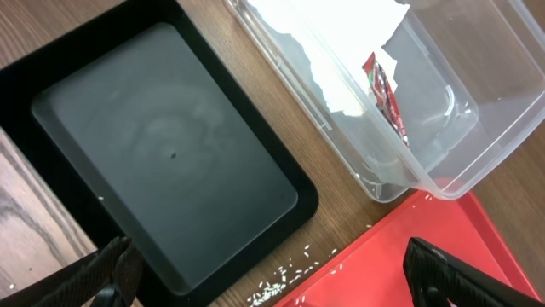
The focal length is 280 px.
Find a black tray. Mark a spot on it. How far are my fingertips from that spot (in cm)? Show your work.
Where the fingertips would meet: pixel (270, 252), depth ≈ 9.5 cm
Black tray: pixel (266, 204), depth ≈ 30.3 cm
Ahead = object depth - fingertip depth = 30.3 - 9.5 = 20.8 cm
Right of the fingertips ≈ -0.7 cm
Down from the fingertips ≈ 2.1 cm
Total distance = √(ahead² + right² + down²) = √(20.8² + (-0.7)² + 2.1²) = 20.9 cm
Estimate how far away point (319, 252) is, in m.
0.310
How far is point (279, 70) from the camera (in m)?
0.320
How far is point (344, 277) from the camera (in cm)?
31.0
